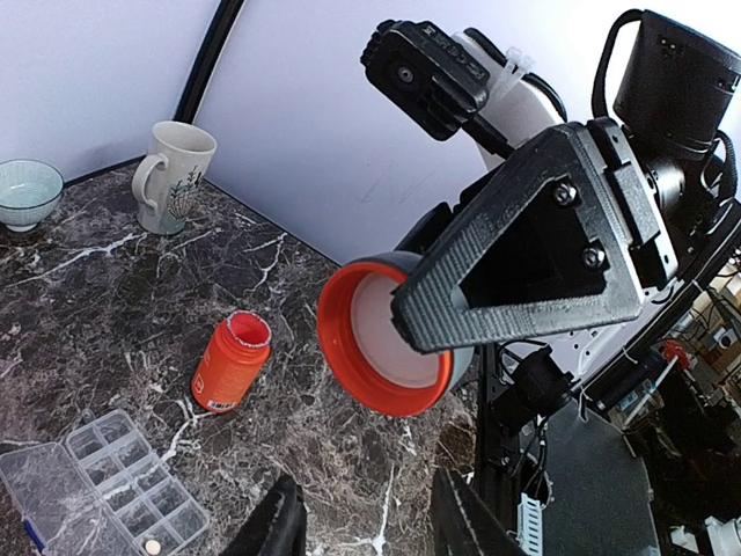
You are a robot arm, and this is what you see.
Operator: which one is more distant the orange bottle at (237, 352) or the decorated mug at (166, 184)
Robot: the decorated mug
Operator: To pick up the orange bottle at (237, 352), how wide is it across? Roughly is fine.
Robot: 5 cm
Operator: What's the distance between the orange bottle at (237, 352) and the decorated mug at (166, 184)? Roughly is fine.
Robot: 27 cm
